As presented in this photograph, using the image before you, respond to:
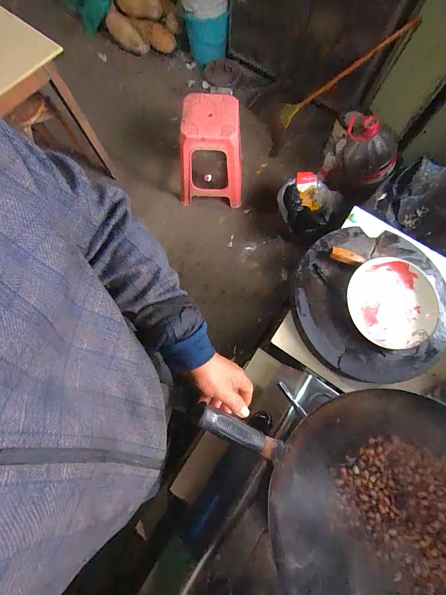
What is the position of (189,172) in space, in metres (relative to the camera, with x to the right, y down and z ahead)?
(-0.184, -0.691, 1.486)

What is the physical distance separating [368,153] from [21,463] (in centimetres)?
163.7

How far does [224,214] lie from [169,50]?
1576 millimetres

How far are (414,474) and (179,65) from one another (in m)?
2.838

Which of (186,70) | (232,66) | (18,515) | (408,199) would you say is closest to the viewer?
(18,515)

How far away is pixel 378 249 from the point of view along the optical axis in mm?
649

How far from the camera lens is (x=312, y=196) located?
133.6cm

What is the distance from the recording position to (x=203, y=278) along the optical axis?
163.5 cm

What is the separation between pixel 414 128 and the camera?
1236 millimetres

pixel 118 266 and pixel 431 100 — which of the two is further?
pixel 431 100

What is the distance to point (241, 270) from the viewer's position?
5.272 feet

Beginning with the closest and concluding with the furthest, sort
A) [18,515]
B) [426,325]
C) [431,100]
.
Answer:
1. [18,515]
2. [426,325]
3. [431,100]

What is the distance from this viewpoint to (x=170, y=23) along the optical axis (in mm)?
1995

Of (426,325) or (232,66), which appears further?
(232,66)

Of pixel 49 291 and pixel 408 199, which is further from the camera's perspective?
pixel 408 199

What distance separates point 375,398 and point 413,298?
0.283m

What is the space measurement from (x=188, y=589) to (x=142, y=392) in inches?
17.28

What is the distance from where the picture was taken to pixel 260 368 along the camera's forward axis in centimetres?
67.9

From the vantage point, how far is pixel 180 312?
0.378 metres

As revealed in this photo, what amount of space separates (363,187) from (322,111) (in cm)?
70.9

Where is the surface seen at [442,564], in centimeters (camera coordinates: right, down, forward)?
(34.9, 42.4, 42.6)

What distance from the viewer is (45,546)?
0.674ft

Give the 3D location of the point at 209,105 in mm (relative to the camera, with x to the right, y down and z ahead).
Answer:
(-63, -898, 1254)
